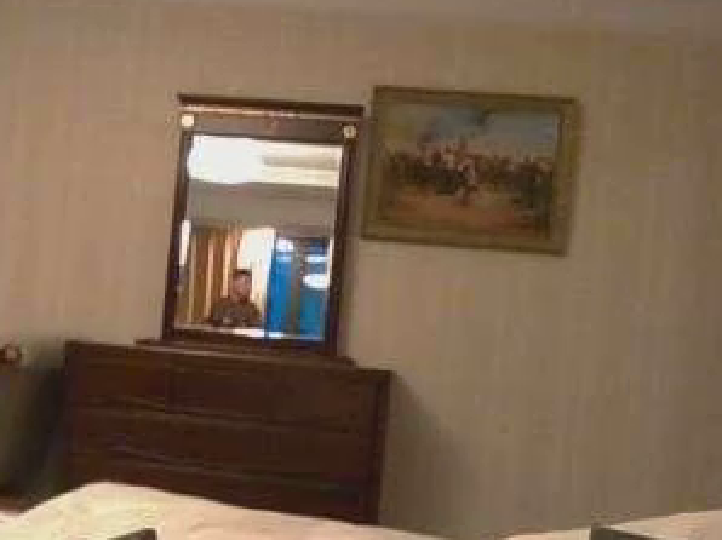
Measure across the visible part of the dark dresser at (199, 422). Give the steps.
Physical size ≈ 110.6 cm
Endpoints: (63, 406), (383, 444)
Apparent size = √((383 − 63)² + (444 − 406)²) = 322 px
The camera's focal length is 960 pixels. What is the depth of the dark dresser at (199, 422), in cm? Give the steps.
Distance from the camera = focal length × physical size / apparent size = 960 × 110.6 / 322 = 329.7 cm
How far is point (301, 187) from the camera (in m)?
3.666
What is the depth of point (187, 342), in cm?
367.1
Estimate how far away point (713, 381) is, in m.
3.544
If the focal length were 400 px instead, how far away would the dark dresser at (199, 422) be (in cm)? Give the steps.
Distance from the camera = focal length × physical size / apparent size = 400 × 110.6 / 322 = 137.4 cm
